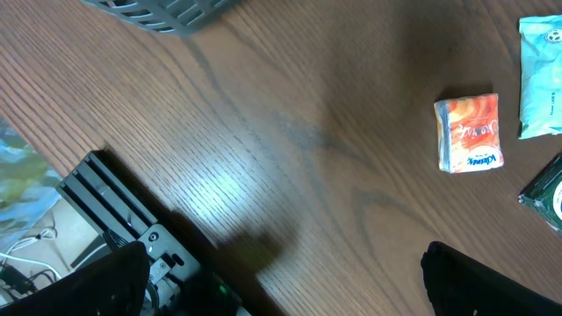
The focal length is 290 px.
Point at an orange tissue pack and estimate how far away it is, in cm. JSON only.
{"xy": [467, 114], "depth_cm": 26.9}
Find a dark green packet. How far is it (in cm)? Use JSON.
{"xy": [541, 193], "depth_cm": 28.7}
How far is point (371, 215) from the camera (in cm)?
31.4
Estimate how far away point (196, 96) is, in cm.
31.4
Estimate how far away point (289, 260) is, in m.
0.322
